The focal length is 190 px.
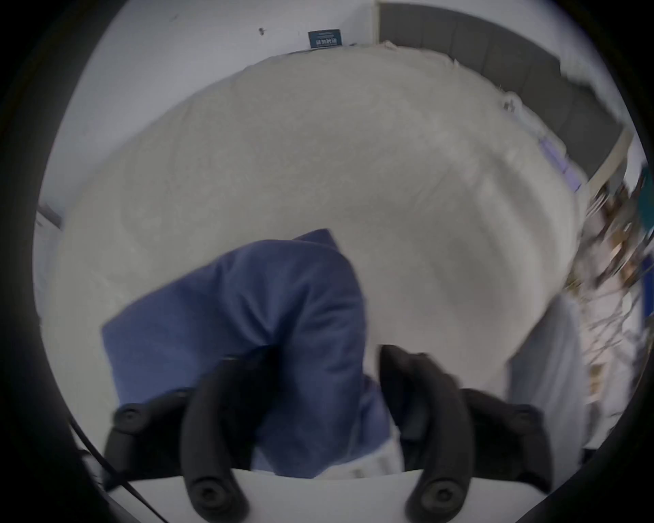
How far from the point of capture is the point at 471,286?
0.139 metres

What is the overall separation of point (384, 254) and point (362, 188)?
6.8 centimetres

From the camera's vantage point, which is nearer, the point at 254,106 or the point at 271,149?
the point at 271,149

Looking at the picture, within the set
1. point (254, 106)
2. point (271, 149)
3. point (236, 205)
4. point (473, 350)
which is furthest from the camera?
point (254, 106)

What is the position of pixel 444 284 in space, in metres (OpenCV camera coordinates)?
(0.096, 0.018, 0.141)

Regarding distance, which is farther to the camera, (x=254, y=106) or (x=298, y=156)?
(x=254, y=106)

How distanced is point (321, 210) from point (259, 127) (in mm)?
183

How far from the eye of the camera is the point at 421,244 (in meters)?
0.153

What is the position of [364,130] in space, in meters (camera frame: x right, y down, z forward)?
(0.046, -0.166, 0.204)

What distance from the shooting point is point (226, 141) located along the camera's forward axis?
217 mm

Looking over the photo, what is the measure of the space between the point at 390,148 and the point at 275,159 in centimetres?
13.2

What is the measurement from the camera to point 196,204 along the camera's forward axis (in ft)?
0.586

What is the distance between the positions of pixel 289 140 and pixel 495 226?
258mm

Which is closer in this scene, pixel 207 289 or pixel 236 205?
pixel 207 289

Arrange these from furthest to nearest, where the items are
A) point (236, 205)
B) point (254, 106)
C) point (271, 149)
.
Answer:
point (254, 106), point (271, 149), point (236, 205)

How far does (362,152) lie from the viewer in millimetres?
190

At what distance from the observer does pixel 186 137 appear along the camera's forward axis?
0.810ft

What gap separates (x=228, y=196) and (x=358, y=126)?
18.1cm

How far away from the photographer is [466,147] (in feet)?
0.635

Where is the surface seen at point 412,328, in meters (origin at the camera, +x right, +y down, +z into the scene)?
(0.064, 0.050, 0.132)

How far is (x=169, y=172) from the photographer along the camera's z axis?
208 mm

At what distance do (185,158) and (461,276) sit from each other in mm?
384

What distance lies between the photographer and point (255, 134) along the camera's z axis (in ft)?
0.707
